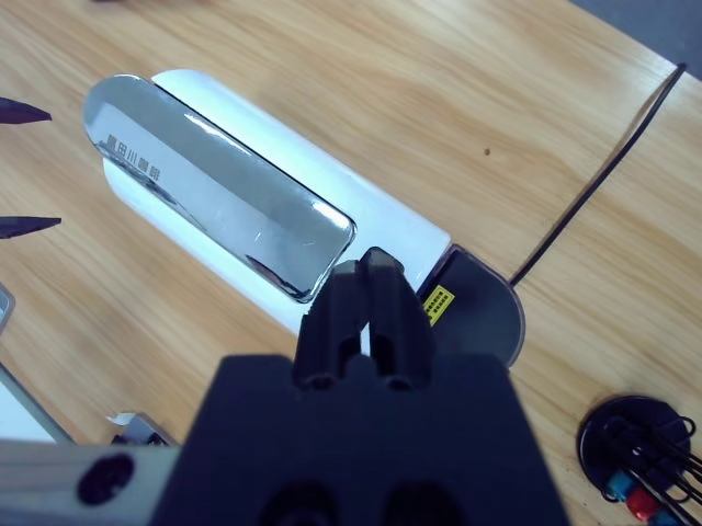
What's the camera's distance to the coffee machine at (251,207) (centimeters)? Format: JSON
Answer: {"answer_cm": 16.4}
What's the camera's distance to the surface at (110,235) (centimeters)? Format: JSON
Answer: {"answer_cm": 43.2}
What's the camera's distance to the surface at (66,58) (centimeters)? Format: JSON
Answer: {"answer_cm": 44.8}
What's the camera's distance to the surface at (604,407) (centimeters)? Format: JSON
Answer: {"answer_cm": 33.2}
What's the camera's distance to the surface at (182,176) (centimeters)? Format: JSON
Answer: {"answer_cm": 17.0}
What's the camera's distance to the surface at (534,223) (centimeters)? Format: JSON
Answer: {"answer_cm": 35.1}
